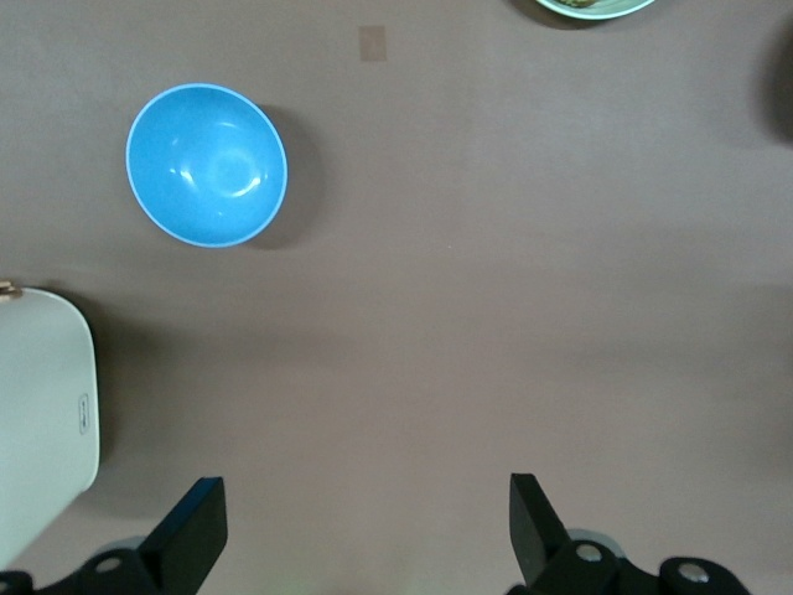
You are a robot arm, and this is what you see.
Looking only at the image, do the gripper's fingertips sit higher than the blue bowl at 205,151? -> No.
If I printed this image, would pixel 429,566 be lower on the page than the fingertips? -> Yes.
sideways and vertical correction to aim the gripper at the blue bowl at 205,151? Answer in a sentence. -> Move 6.7 inches to the left and 7.0 inches up to align with the blue bowl at 205,151.
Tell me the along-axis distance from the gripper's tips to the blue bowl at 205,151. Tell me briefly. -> 11.6 inches more.
